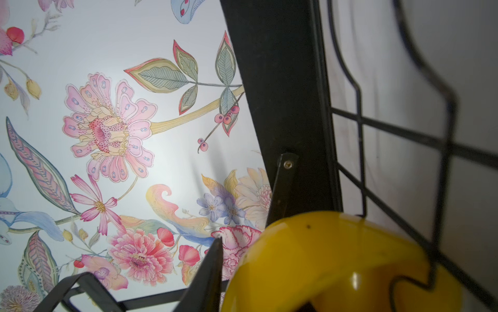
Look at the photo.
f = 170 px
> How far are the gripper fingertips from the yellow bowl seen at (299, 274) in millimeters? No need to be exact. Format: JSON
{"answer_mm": 42}
